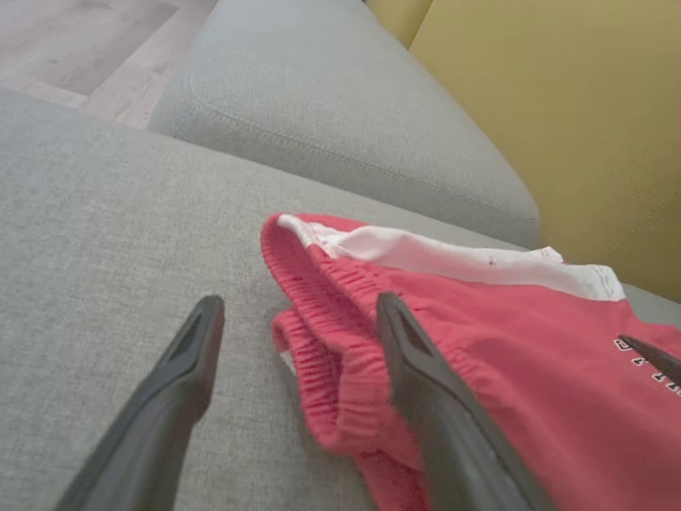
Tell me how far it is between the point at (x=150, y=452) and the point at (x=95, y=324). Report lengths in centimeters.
around 9.3 cm
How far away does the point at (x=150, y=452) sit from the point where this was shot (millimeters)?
around 59 mm
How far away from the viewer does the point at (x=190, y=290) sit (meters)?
around 0.160 m
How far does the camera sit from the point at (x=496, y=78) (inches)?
around 34.6 in
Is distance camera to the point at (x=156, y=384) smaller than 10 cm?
yes
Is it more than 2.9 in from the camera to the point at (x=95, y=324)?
yes
